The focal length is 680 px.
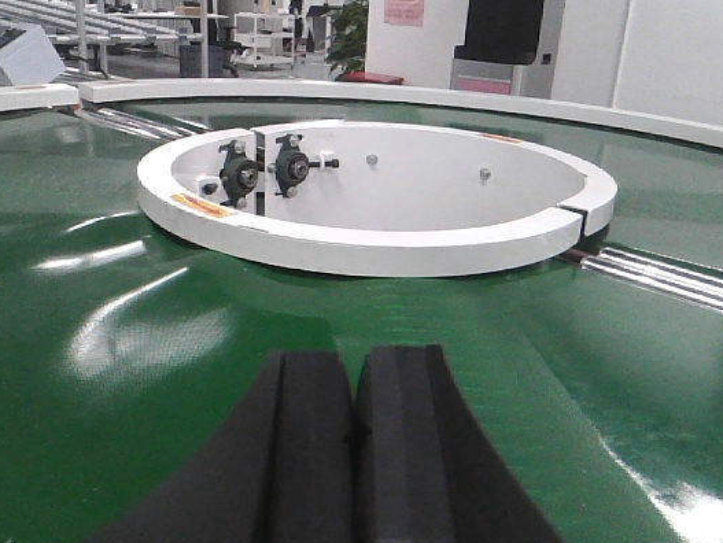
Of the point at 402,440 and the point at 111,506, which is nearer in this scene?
the point at 402,440

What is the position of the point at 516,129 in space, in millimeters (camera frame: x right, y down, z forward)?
(323, -296, 1394)

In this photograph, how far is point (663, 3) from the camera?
311.6cm

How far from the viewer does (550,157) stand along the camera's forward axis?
0.984 meters

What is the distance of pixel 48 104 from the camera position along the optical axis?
1.250 m

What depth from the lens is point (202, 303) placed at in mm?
548

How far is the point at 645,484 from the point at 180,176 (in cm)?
65.1

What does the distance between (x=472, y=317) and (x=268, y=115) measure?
92.5 cm

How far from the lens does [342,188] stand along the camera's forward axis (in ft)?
3.730

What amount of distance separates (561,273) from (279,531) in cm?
61.4

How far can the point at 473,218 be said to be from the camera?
3.619 feet

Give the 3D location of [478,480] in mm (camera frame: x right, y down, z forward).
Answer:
(15, 27, 89)

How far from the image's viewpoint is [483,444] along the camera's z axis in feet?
0.323

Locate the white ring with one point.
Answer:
(383, 246)

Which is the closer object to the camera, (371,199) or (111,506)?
(111,506)

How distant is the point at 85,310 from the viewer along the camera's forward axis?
524 millimetres

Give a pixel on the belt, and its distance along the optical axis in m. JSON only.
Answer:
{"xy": [69, 268], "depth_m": 0.597}

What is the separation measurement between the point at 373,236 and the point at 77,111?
2.908 ft

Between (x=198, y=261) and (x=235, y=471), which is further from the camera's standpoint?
(x=198, y=261)
